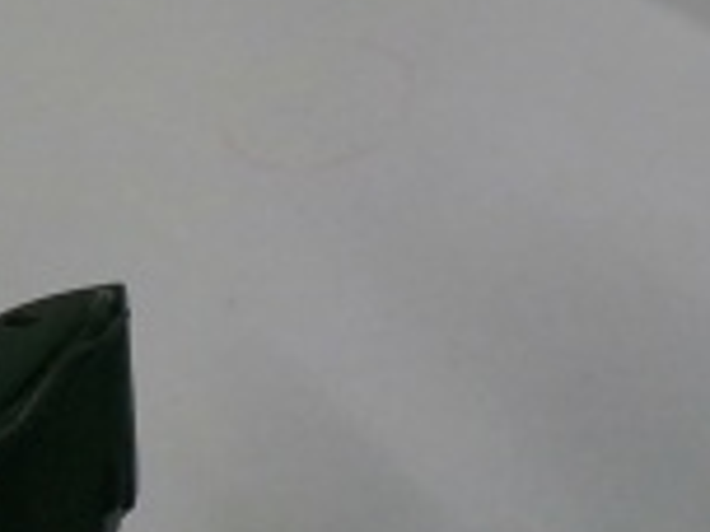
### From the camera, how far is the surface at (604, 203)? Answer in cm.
17.1

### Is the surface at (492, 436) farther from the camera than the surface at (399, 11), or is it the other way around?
surface at (399, 11)

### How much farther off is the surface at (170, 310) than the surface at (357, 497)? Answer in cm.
3.0

